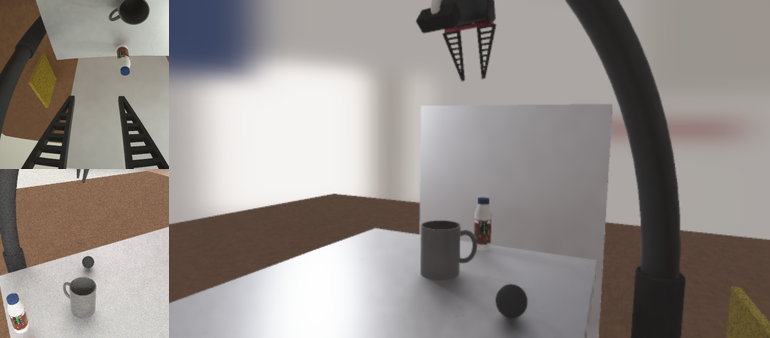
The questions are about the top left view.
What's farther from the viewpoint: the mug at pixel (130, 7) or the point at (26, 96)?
the point at (26, 96)
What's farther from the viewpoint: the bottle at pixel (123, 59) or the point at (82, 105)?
the point at (82, 105)
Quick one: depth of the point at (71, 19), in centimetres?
roughly 45.5 centimetres
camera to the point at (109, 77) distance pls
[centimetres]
roughly 87.2 centimetres
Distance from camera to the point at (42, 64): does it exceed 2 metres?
no
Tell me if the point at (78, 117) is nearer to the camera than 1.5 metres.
yes
